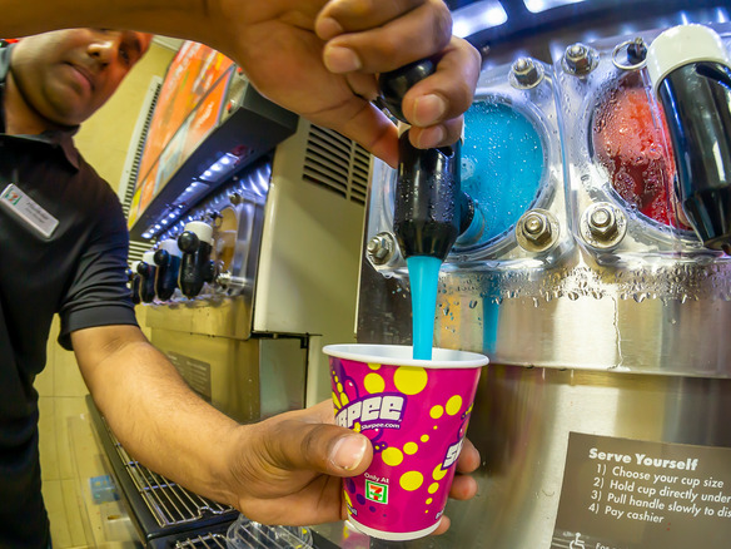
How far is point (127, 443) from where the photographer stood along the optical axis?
26.7 inches

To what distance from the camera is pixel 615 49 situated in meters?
0.41

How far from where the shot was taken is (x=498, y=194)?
468 mm

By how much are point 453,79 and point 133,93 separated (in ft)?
9.00

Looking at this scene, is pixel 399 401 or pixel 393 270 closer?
pixel 399 401

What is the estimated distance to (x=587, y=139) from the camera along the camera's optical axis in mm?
410

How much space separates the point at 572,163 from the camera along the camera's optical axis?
413 mm

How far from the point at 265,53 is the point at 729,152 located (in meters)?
0.41

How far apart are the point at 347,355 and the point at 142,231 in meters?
1.52

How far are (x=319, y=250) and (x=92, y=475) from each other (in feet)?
2.74

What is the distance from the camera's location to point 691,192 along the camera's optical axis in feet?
0.86

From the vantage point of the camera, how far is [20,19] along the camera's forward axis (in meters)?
0.37

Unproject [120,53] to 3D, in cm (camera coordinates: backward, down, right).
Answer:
(-95, -49, -53)

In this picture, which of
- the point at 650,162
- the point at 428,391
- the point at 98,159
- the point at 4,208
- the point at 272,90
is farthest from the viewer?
the point at 98,159

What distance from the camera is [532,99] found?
459 mm

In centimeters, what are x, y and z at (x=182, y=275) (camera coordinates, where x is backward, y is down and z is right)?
(-88, 0, -37)

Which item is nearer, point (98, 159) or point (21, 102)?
point (21, 102)

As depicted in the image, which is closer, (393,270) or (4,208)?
(393,270)

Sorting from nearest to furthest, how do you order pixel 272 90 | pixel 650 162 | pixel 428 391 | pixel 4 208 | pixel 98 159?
pixel 428 391 → pixel 650 162 → pixel 272 90 → pixel 4 208 → pixel 98 159

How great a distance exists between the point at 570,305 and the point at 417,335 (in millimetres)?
155

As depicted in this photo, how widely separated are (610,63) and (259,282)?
0.63m

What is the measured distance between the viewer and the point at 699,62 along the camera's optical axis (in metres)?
0.28

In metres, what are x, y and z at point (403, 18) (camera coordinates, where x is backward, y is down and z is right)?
(-0.35, -0.22, 0.03)
